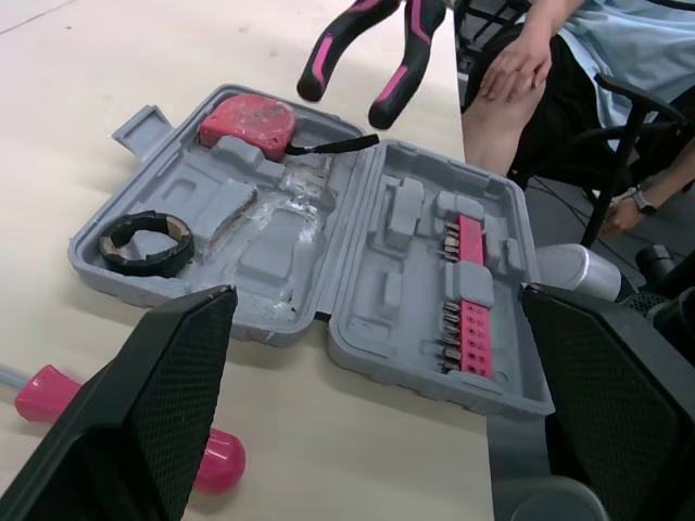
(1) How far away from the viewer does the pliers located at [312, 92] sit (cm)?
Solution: Roughly 23.4 centimeters.
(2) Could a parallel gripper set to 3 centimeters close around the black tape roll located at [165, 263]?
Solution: no
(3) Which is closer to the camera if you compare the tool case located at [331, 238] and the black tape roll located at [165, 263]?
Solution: Should be the black tape roll.
